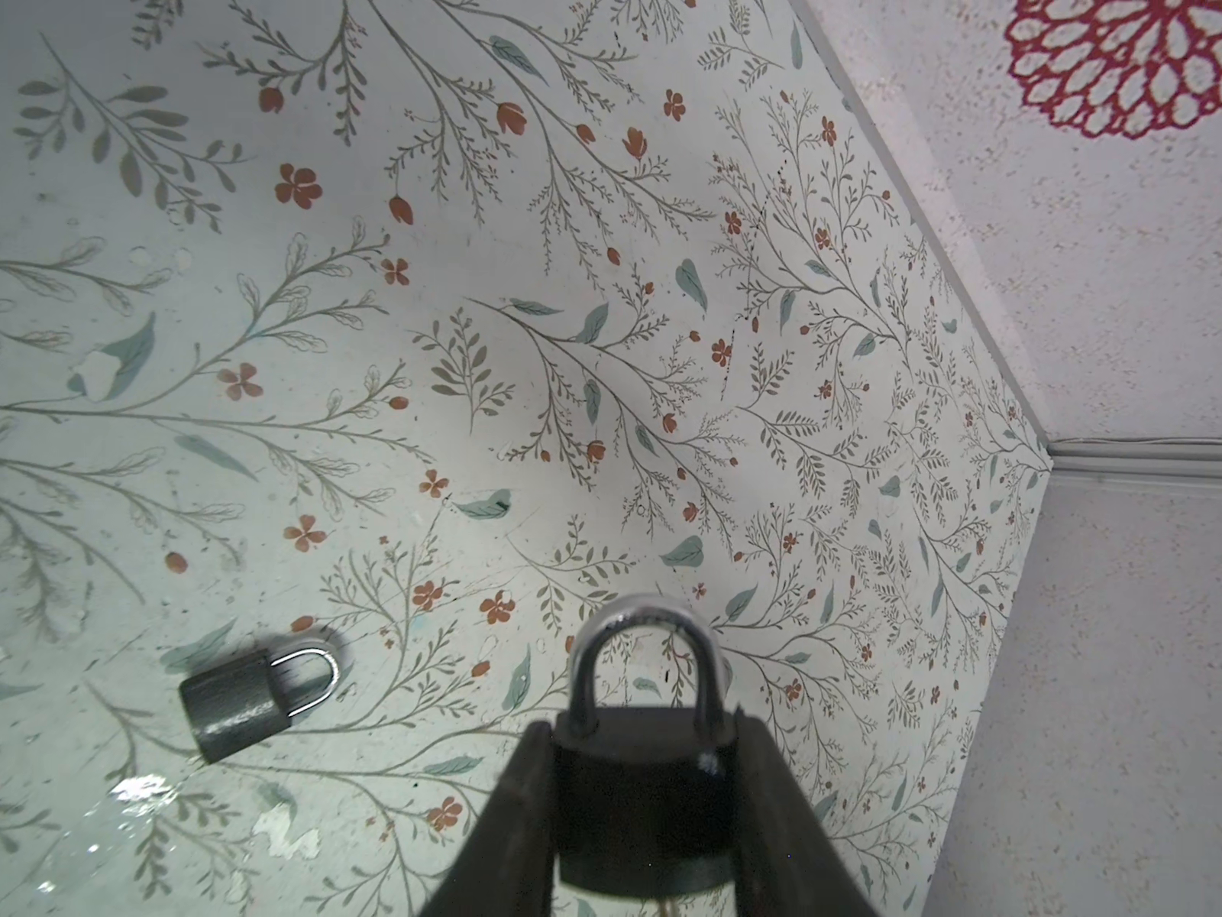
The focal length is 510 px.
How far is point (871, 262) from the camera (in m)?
0.425
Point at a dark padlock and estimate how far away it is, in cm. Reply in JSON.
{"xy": [643, 762], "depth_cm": 8.0}
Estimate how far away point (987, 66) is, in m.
0.389
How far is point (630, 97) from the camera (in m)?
0.297
